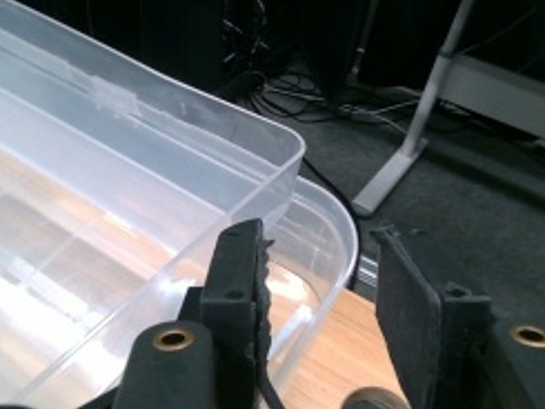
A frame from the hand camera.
Tell me the distance from the camera to the point at column 314, row 385. Answer in feet. Return JSON.
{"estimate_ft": 1.0}
How far away from the viewer does the point at column 363, row 161 sit? Answer in feet. Return JSON.
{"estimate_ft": 5.3}
If you measured from the camera, would the point at column 345, row 334 or the point at column 274, row 67 be closer? Return JSON.
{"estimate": "point at column 345, row 334"}
Report the depth value at the point at column 107, row 10. Answer in feet. Return JSON.
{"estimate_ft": 4.5}
